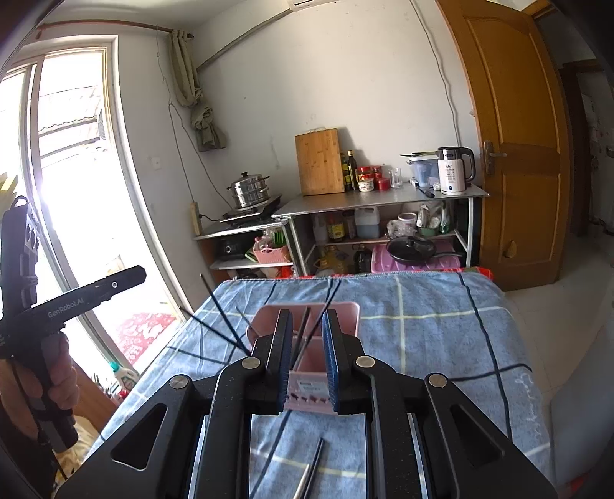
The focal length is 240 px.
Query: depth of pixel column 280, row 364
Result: The range from the camera to pixel column 280, row 364 is 80 mm.
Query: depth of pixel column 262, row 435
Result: The range from the camera to pixel column 262, row 435 is 275 mm.
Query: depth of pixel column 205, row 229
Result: The range from the camera to pixel column 205, row 229 is 1600 mm.
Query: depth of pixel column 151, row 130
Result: The range from the camera to pixel column 151, row 130 is 1140 mm.
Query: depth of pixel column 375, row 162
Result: The range from the camera to pixel column 375, row 162 is 1447 mm.
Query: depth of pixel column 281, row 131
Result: The range from the camera to pixel column 281, row 131 is 1530 mm.
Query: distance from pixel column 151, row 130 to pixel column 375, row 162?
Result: From pixel column 151, row 130 to pixel column 375, row 162 it is 1526 mm.
